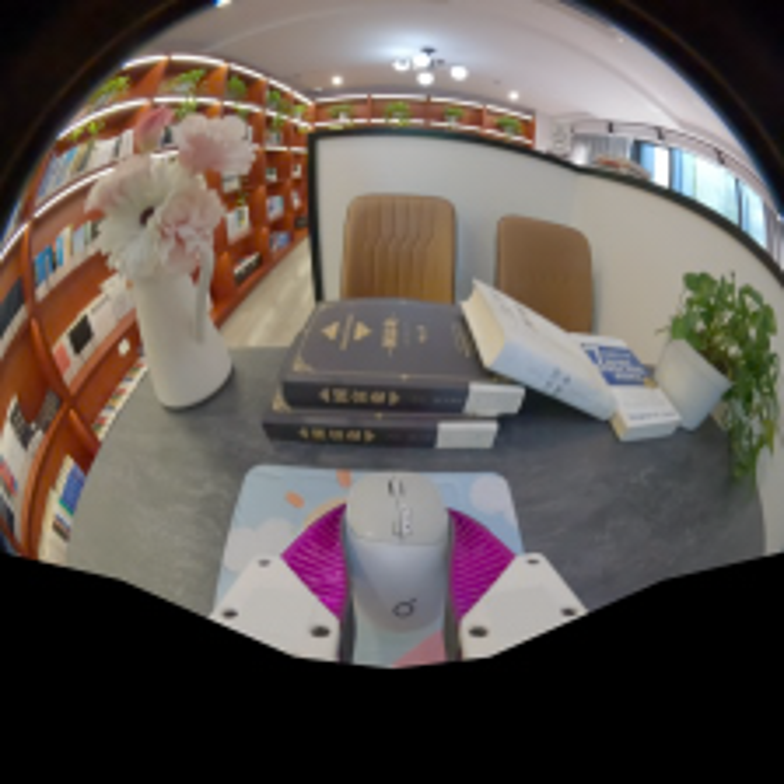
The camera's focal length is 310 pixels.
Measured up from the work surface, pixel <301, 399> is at 44 millimetres.
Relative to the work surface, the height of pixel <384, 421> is 31 millimetres.
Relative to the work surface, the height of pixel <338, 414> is 32 millimetres.
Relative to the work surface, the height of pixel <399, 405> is 40 millimetres.
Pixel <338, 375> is 67 millimetres above the work surface.
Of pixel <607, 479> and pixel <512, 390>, pixel <607, 479> is lower.
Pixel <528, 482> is 0 millimetres above the work surface.
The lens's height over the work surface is 248 millimetres.
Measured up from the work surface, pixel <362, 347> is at 67 millimetres.
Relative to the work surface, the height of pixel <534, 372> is 76 millimetres.
